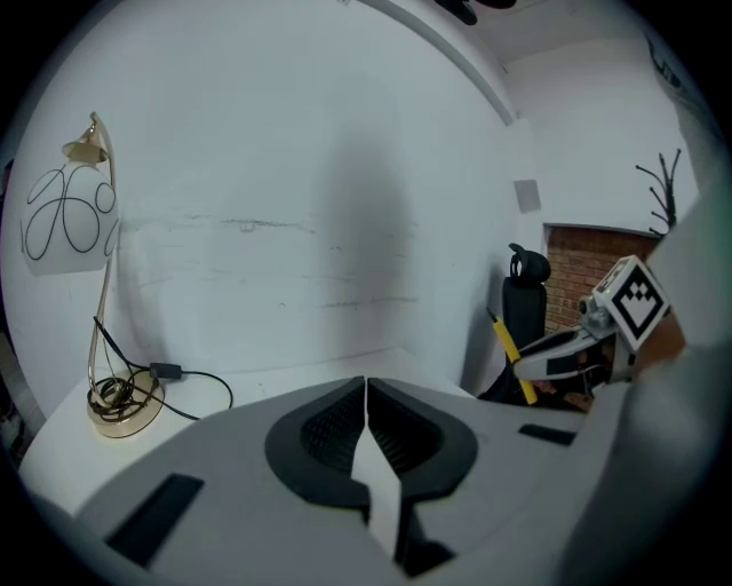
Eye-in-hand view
the point at (215, 372) depth estimate: 26.8 centimetres
camera proximity the point at (237, 361) vs the point at (221, 214): The point at (221, 214)
distance from camera to the point at (429, 411): 6.1 centimetres
the point at (447, 402) distance from viewpoint: 6.7 centimetres
range to the point at (381, 240): 40.3 centimetres
estimated 3D distance, the point at (447, 402) to the point at (429, 411): 1.3 centimetres
point-to-point distance the point at (381, 240)–the point at (215, 372): 46.8 centimetres
